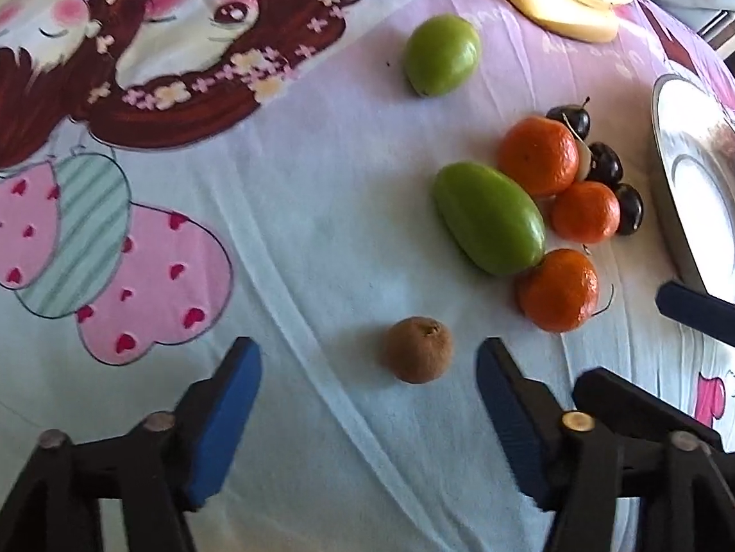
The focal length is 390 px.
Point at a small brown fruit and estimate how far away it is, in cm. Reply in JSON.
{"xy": [418, 349], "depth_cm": 13.3}
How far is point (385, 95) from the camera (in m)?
0.188
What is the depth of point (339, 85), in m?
0.184
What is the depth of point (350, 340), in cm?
14.6
